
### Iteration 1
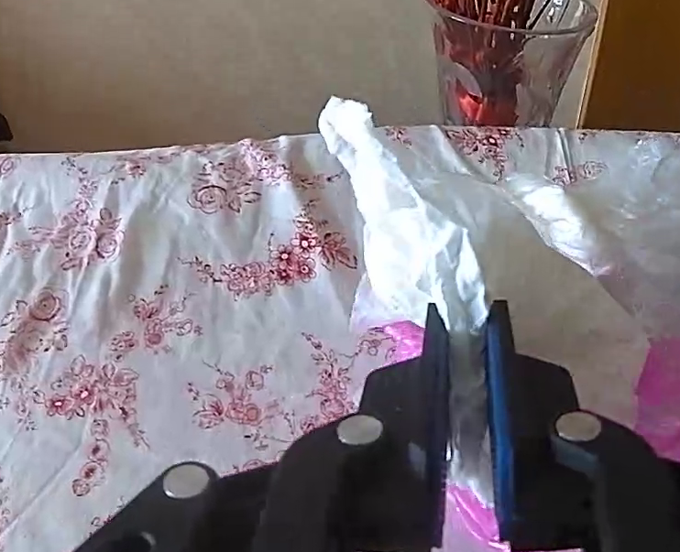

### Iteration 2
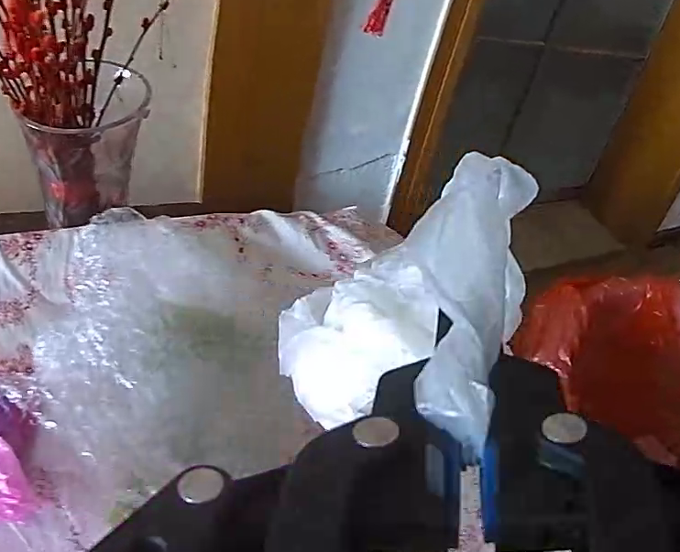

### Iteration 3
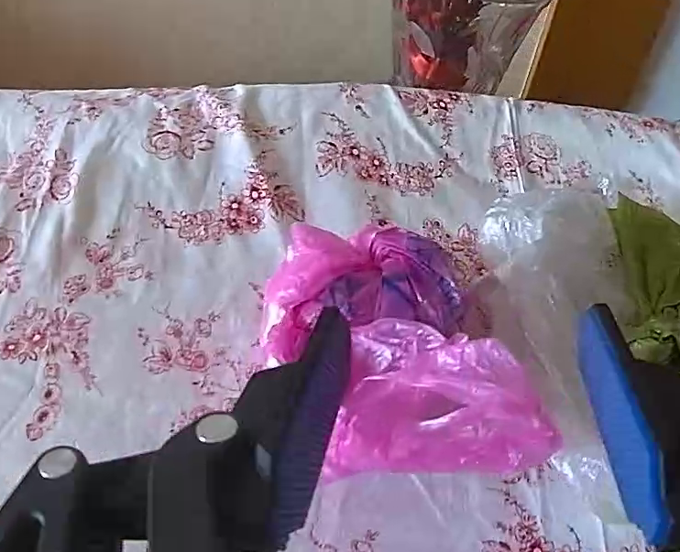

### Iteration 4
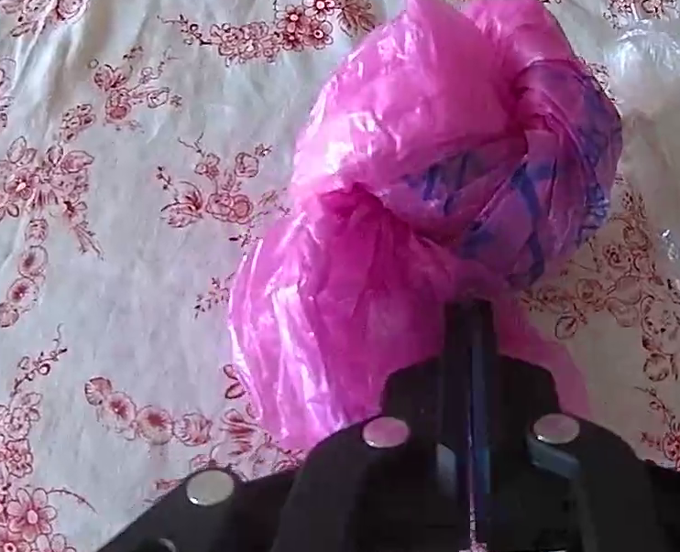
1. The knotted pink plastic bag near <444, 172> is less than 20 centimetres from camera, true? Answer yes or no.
Yes
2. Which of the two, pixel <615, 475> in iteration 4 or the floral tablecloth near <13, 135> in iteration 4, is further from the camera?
The floral tablecloth near <13, 135> in iteration 4
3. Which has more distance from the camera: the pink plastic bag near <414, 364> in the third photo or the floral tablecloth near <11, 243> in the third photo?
The floral tablecloth
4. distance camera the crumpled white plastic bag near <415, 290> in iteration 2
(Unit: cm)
12.2 centimetres
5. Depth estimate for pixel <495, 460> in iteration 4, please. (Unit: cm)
7.7 centimetres
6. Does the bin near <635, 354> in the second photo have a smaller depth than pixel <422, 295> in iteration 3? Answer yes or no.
No
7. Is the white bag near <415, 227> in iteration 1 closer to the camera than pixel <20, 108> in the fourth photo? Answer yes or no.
Yes
